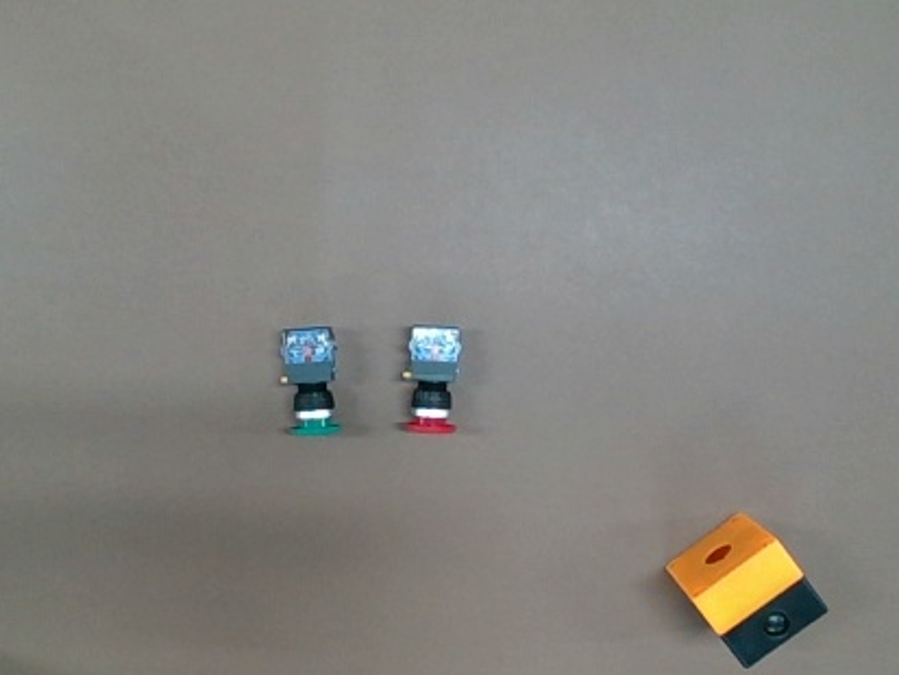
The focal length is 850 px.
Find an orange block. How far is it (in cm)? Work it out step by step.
Position in the image: (736, 569)
Edges: (693, 602), (777, 540)
Span in pixels = √((777 - 693)² + (602 - 540)²) = 104 px
Physical span ≈ 7.1 cm
Distance = focal length · physical span / span in pixels = 850 · 7.1 / 104 = 58.0 cm
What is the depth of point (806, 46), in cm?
59.5
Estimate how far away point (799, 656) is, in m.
0.663
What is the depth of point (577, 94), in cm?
60.1
